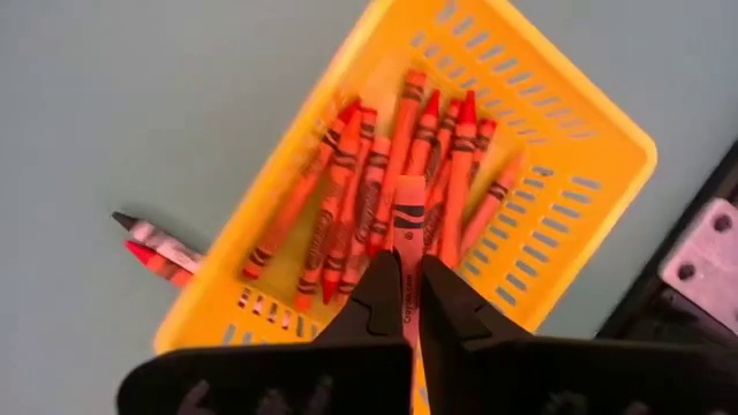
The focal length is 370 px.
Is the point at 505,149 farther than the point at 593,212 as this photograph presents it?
Yes

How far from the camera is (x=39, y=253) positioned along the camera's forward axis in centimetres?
15.4

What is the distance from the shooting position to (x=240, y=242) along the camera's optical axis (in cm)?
12.4

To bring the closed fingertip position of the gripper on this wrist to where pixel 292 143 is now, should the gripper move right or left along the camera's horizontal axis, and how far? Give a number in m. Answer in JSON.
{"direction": "left", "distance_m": 0.034}

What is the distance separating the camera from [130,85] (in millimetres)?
147

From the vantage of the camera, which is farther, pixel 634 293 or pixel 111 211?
pixel 634 293

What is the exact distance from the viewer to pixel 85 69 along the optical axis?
0.471 feet

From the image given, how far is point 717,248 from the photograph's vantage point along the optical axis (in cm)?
19.2

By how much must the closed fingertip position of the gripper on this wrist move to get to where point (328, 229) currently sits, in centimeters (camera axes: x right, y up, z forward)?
(-3.1, 1.0, 5.5)

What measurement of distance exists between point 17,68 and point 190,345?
0.124 meters

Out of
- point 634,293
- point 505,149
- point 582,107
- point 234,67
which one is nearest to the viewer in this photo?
point 582,107

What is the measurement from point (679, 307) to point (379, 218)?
0.169 meters

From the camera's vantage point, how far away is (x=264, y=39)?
152 millimetres

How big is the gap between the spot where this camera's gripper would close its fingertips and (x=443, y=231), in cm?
6.2

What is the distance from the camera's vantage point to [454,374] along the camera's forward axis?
0.067 metres

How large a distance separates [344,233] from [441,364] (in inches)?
3.81

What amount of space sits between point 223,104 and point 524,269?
0.141 meters

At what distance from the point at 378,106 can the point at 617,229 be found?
0.142 m

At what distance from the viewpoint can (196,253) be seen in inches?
6.41

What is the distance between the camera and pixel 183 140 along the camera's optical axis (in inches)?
6.08

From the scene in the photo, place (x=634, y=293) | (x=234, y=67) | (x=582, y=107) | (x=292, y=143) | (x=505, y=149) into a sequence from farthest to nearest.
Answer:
(x=634, y=293), (x=505, y=149), (x=234, y=67), (x=582, y=107), (x=292, y=143)

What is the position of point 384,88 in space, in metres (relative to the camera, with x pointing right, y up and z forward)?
(0.005, 0.052, 0.162)

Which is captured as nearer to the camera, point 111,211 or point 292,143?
point 292,143

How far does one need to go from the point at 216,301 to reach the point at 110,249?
58 millimetres

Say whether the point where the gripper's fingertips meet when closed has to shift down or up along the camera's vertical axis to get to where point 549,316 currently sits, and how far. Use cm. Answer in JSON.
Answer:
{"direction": "down", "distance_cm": 3.9}

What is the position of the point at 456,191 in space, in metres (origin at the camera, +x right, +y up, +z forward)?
(0.036, 0.008, 0.163)

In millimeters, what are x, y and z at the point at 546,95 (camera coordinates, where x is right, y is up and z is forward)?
(63, 42, 137)
